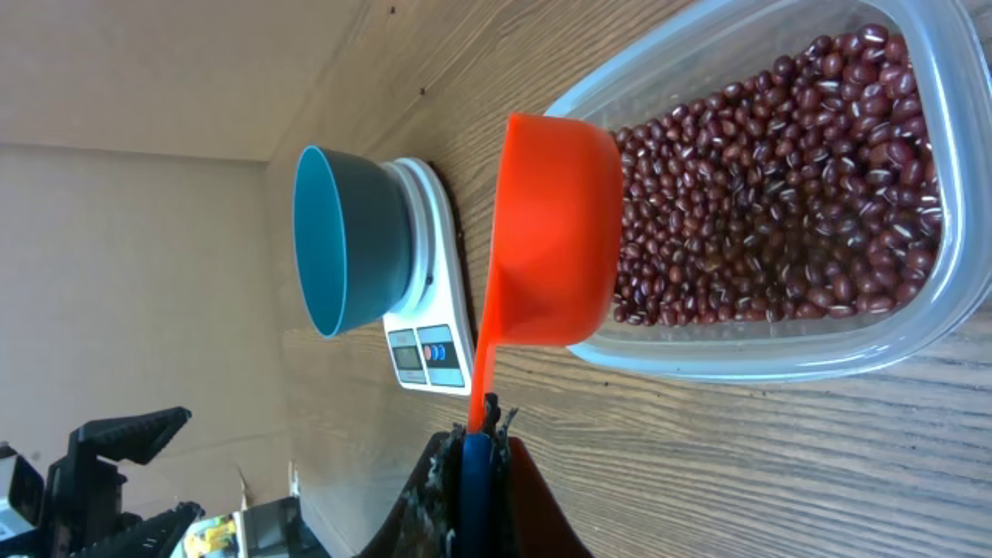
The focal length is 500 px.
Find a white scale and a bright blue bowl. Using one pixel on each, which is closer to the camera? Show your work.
White scale: at (428, 332), depth ≈ 45.6 cm
Bright blue bowl: at (352, 242), depth ≈ 37.1 cm
Compare the depths: 37.1 < 45.6
Closer to the camera: bright blue bowl
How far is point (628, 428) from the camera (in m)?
0.293
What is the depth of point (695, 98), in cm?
20.3
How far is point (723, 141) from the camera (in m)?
0.197
